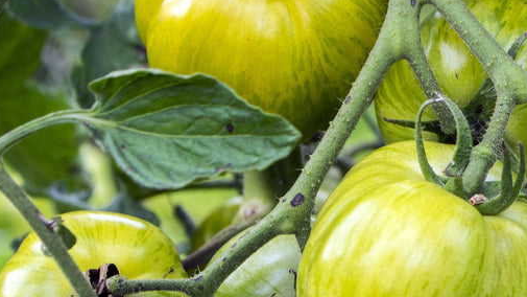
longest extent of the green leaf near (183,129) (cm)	5
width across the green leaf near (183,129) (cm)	3
